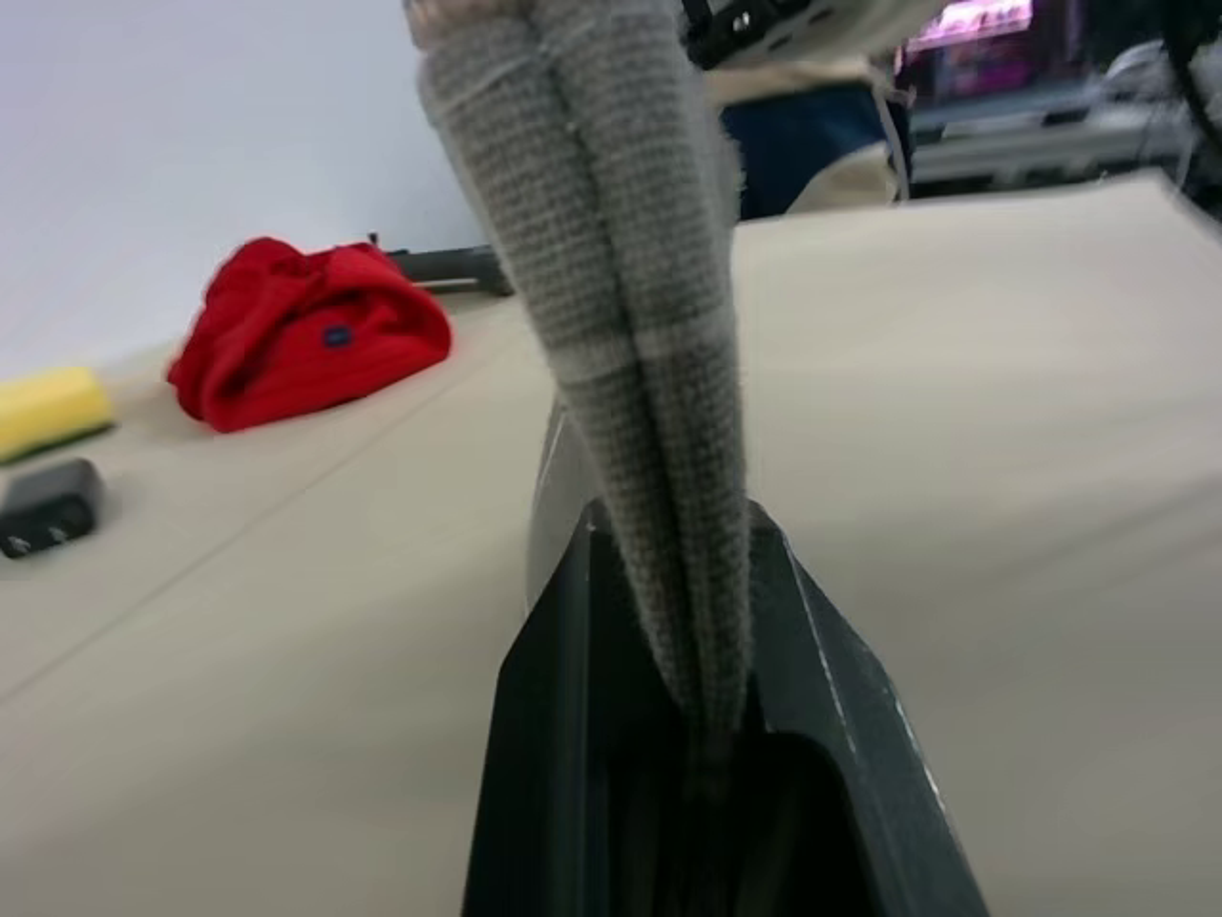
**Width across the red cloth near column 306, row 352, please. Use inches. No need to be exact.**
6 inches

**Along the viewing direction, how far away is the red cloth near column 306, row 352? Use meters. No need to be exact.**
0.43 meters

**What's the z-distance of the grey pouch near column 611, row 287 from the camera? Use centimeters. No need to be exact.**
6 centimeters

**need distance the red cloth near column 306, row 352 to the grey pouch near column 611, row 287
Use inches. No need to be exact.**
16 inches

